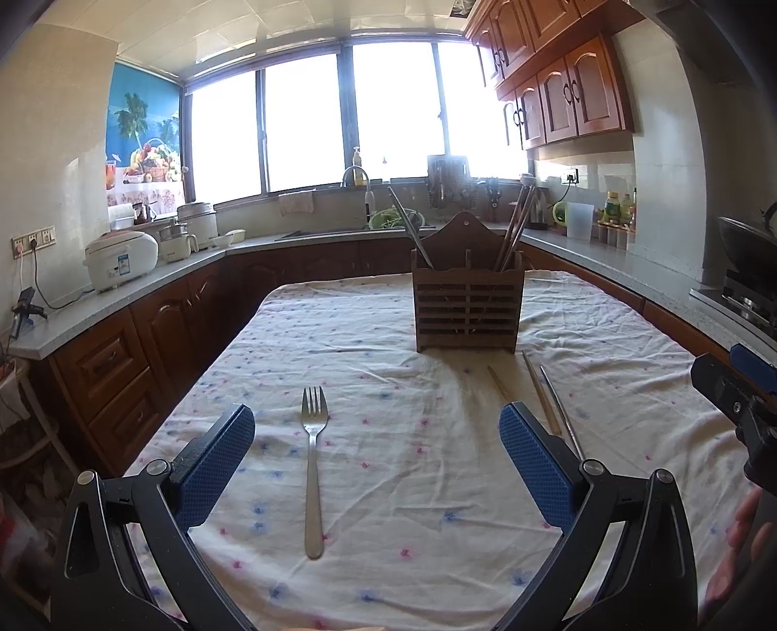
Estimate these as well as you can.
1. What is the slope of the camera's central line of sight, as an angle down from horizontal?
23 deg
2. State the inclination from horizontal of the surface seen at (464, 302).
86 deg
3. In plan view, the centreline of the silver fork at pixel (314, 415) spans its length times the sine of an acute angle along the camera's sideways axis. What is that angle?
6 deg
